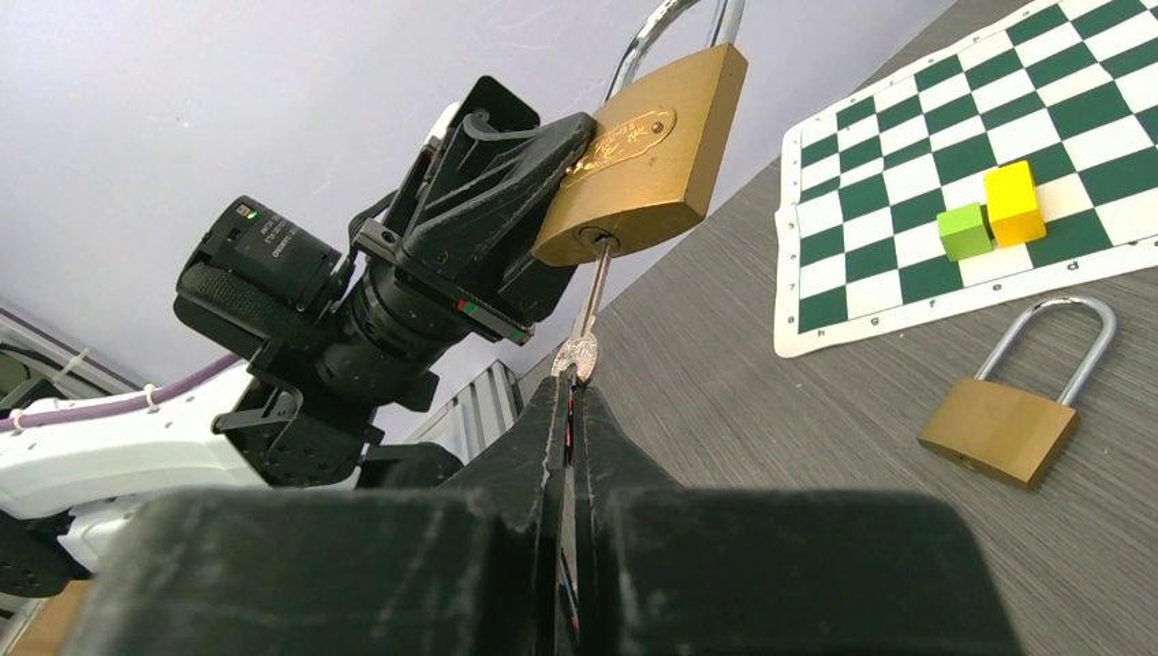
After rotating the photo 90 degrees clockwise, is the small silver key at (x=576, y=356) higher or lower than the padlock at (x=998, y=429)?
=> higher
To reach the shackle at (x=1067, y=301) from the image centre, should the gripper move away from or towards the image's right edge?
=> towards
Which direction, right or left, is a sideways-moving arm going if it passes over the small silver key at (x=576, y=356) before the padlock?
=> right
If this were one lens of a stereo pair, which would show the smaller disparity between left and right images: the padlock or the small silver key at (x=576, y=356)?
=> the padlock
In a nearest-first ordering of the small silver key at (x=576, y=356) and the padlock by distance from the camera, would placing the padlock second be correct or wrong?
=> correct
